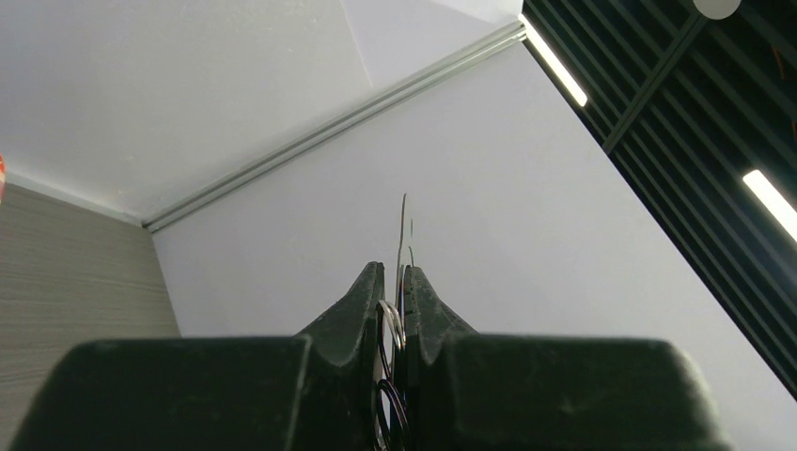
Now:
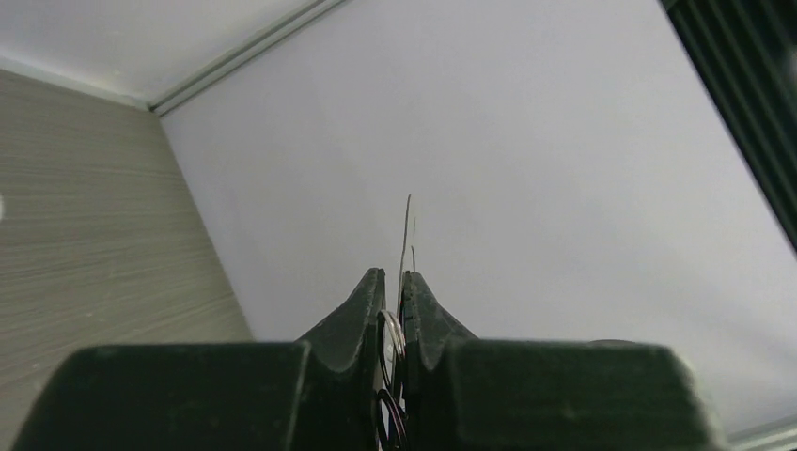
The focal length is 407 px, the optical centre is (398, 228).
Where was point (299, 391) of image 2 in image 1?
on the gripper
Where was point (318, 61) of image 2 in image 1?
[307, 185]
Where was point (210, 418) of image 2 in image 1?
on the gripper
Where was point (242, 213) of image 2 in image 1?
[222, 326]
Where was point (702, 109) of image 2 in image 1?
[647, 222]
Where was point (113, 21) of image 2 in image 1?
[128, 147]
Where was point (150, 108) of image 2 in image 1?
[144, 225]
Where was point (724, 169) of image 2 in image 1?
[677, 274]
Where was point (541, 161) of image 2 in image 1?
[513, 270]
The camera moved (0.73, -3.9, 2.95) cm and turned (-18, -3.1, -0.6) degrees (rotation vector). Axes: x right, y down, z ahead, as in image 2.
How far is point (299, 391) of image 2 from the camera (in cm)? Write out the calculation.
In image 1: it moves with the camera, so can't triangulate
Estimated depth ≈ 3.3 cm
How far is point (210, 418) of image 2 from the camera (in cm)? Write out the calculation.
In image 1: it moves with the camera, so can't triangulate
Estimated depth ≈ 3.0 cm
